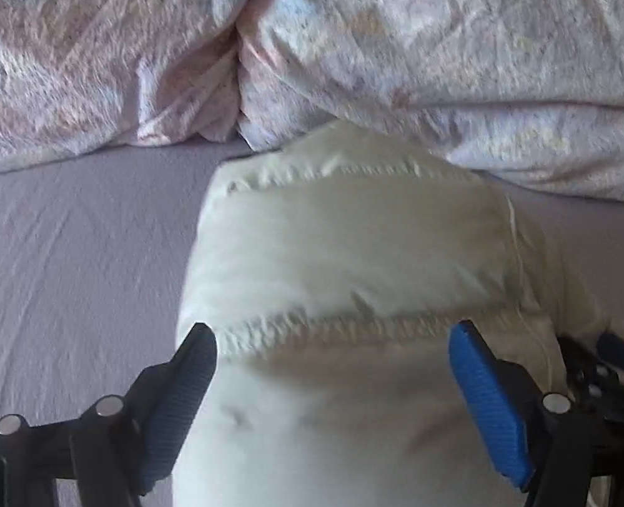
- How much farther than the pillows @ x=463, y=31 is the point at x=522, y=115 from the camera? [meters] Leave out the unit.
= 0.062
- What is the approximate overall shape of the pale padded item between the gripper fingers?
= It is roughly rectangular, with a top that narrows to a blunt point.
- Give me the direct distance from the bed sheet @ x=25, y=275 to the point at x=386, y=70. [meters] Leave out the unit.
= 0.351
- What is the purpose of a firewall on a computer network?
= A firewall monitors network traffic and blocks connections that are not permitted by its rules.
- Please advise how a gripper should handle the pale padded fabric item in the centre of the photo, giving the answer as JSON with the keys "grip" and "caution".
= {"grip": "Pinch a thick fold of the fabric firmly but gently and lift slowly.", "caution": "Avoid snagging the stitching or the loose cord on the right side."}
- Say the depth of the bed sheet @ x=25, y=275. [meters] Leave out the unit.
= 0.251
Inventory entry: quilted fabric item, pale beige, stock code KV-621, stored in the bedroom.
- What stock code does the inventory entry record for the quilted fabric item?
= KV-621
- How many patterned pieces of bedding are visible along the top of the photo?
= Two pieces
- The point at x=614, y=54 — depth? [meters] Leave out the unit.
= 0.276
